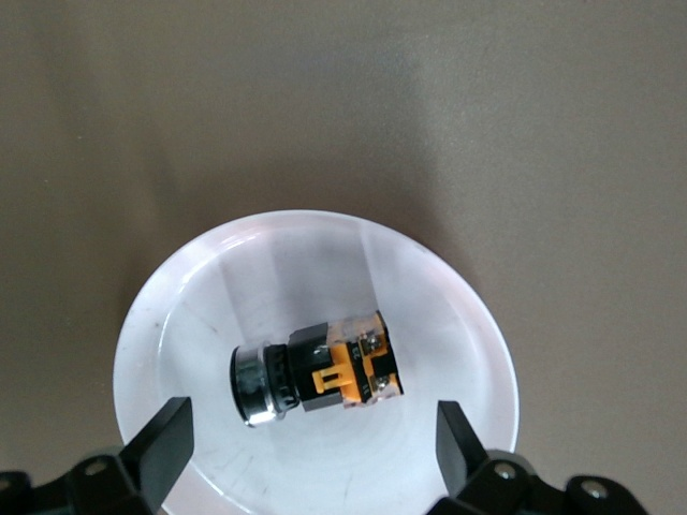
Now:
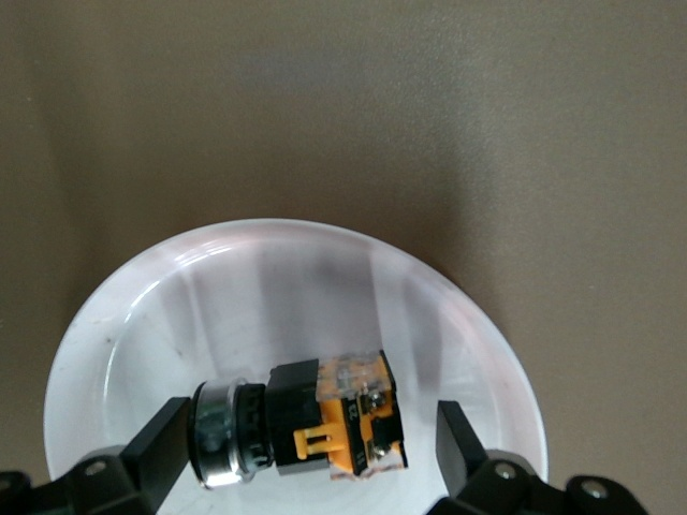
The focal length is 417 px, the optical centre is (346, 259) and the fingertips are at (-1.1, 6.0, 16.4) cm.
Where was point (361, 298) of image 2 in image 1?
[357, 270]
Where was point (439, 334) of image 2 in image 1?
[423, 292]
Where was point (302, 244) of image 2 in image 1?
[305, 230]
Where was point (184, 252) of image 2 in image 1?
[211, 247]
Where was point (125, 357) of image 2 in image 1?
[171, 338]
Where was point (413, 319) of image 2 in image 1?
[401, 282]
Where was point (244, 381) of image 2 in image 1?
[269, 343]
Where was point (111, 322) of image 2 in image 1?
[158, 309]
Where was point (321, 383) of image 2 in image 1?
[330, 336]
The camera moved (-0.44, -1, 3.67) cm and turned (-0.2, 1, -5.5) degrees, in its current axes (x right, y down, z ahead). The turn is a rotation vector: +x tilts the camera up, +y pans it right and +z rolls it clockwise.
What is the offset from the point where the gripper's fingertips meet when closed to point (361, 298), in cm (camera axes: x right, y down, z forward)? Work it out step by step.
Match in image 1: (357, 270)
Lens distortion: small
Without the rotation = (357, 270) rotated by (0.2, -1, 5.5) degrees = (349, 269)
Shift in y = 269 − 298 = -29 px
Pixels from centre = 269 − 259 = 10 px
Depth = (focal length × move down − pixels from centre × move ahead) / shift = (417 × (-1) − 10 × 3.67) / (-29) = (-417 − 36.7) / (-29) = -453.7 / (-29) = 15.6 cm
Right of the camera = (x − centre x) × depth / focal length = (361 − 346) × 15.6 / 417 = 0.6 cm
Down from the camera = (y − centre y) × depth / focal length = (298 − 259) × 15.6 / 417 = 1.5 cm
From the fingertips = (right, down, depth) − fingertips = (0.6, 1.5, 15.6) − (-1.1, 6.0, 16.4) = (1.7, -4.5, -0.8) cm
If I closed now, would that point be between the fingertips? no
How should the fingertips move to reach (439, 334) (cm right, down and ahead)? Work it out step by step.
Match in image 1: (423, 292)
Lens distortion: small
Without the rotation = (423, 292) rotated by (0.2, -1, 5.5) degrees = (412, 297)
Shift in y = 297 − 334 = -37 px
Pixels from centre = 297 − 259 = 38 px
Depth = (focal length × move down − pixels from centre × move ahead) / shift = (417 × (-1) − 38 × 3.67) / (-37) = (-417 − 139.46) / (-37) = -556.46 / (-37) = 15.0 cm
Right of the camera = (x − centre x) × depth / focal length = (439 − 346) × 15.0 / 417 = 3.3 cm
Down from the camera = (y − centre y) × depth / focal length = (334 − 259) × 15.0 / 417 = 2.7 cm
From the fingertips = (right, down, depth) − fingertips = (3.3, 2.7, 15.0) − (-1.1, 6.0, 16.4) = (4.4, -3.3, -1.4) cm
If I closed now, would that point be between the fingertips? no
